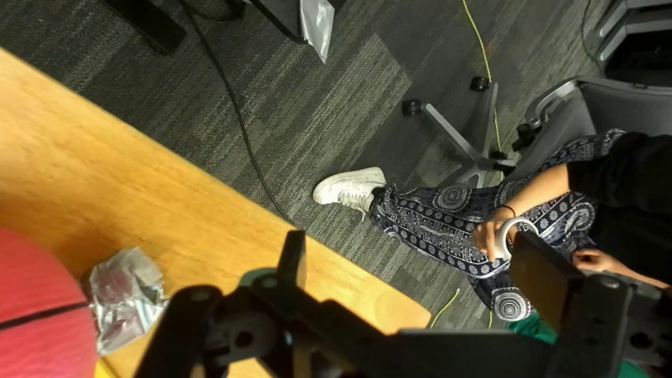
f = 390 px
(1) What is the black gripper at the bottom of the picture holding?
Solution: Nothing that can be seen clearly.
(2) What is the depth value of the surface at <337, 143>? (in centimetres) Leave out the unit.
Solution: 133.0
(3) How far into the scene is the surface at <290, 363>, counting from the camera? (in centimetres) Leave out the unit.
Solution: 10.1
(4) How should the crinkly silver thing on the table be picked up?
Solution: Pinch it gently, since it looks thin and could tear or crush easily.
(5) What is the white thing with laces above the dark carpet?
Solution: It is a shoe worn by a seated person.
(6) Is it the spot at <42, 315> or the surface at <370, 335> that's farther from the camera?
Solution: spot at <42, 315>
